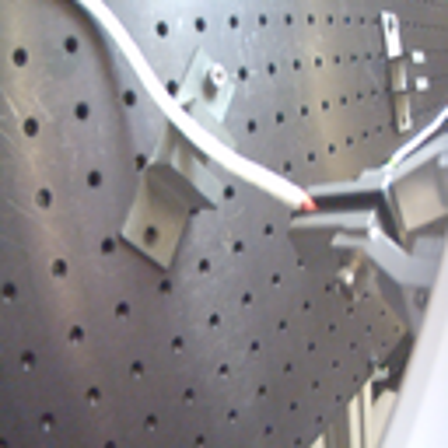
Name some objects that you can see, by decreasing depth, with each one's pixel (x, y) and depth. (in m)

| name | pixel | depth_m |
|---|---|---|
| gray metal bracket | [400, 82] | 0.321 |
| metal screw | [218, 75] | 0.193 |
| gray metal bracket | [176, 180] | 0.166 |

